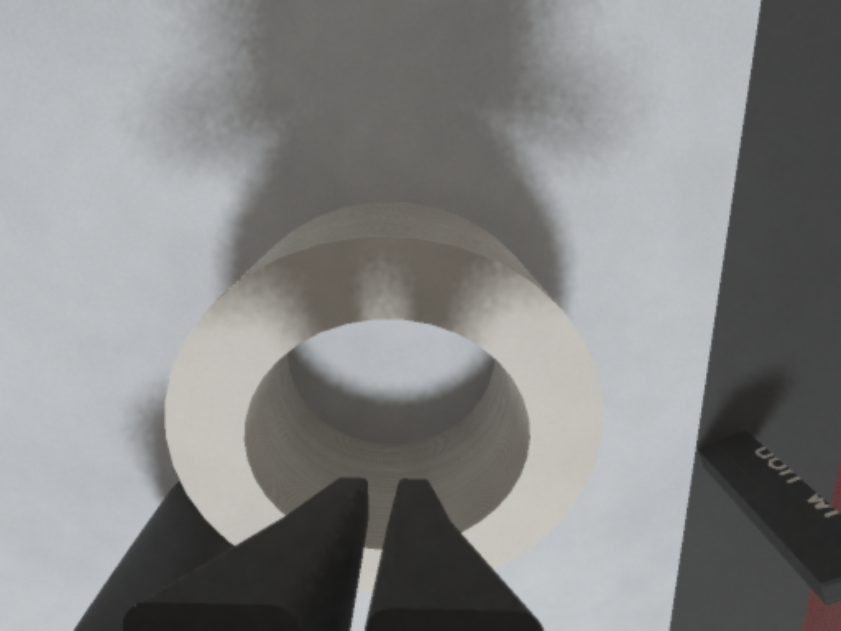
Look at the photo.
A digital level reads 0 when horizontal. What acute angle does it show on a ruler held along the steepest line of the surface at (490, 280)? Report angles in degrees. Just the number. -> 0
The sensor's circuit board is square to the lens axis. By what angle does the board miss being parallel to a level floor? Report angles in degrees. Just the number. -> 23
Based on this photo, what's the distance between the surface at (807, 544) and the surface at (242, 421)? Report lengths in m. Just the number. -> 0.177
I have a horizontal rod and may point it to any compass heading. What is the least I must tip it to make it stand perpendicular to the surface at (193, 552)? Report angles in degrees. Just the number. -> 2
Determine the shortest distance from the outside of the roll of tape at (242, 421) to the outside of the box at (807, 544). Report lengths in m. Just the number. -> 0.078
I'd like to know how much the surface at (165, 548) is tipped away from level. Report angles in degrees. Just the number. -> 88
